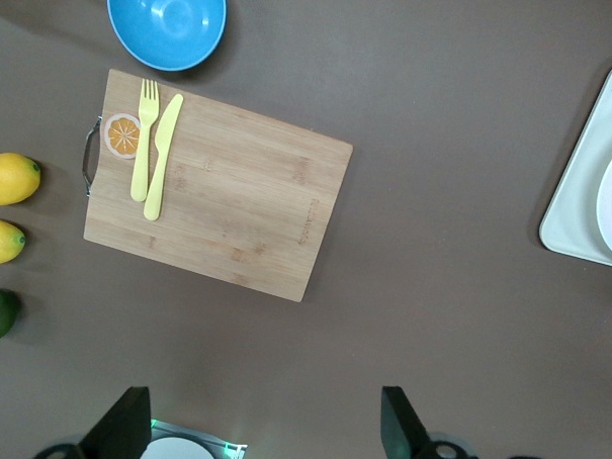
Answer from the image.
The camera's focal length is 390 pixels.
The separation between the fingertips and the yellow knife at (168, 121) measures 442 millimetres.
Moving straight along its axis, the tool tip reaches the level of the wooden cutting board at (253, 181) after 383 millimetres.
In the left-right direction, the wooden cutting board at (253, 181) is displaced from the claw by 42 millimetres left.
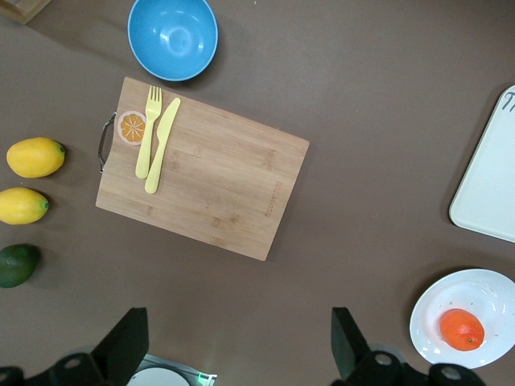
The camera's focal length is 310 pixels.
The separation between the fingertips and the yellow knife at (166, 120) measures 438 millimetres.
Moving straight along its axis, the tool tip reaches the level of the wooden cutting board at (231, 168) after 395 millimetres.
In the left-right direction, the wooden cutting board at (231, 168) is displaced from the claw by 41 millimetres left.
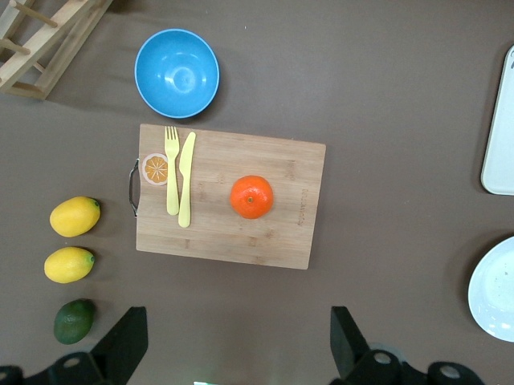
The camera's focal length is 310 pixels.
The separation between the fingertips and the wooden cutting board at (277, 238) measures 422 millimetres.
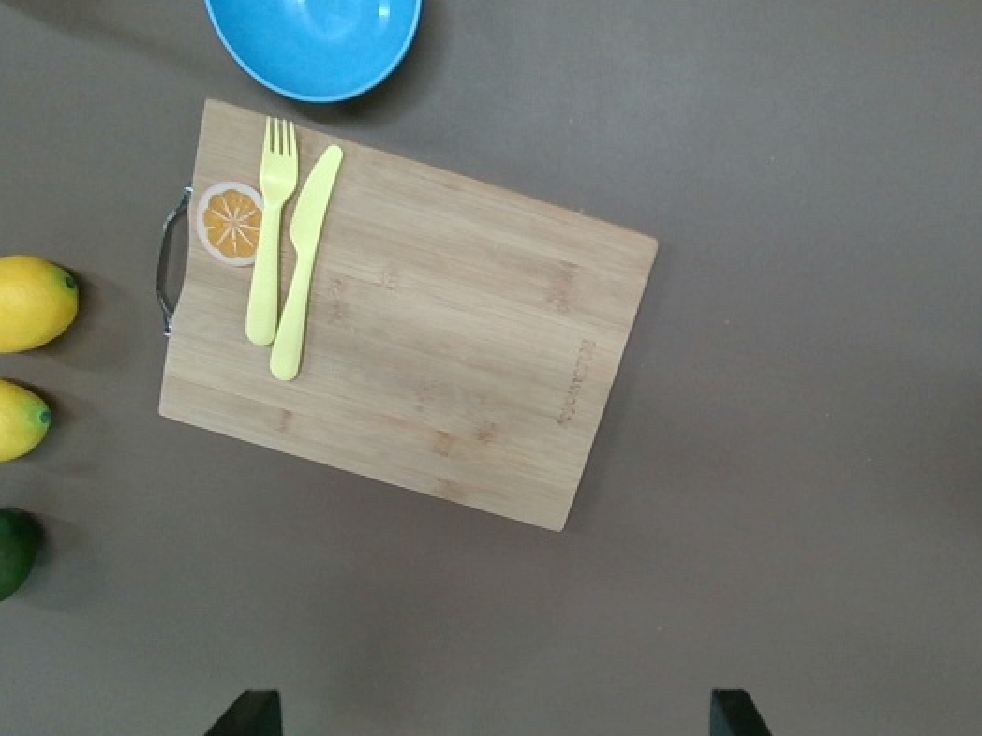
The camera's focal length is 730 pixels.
The separation between the fingertips and the yellow knife at (315, 197) measures 441 millimetres.
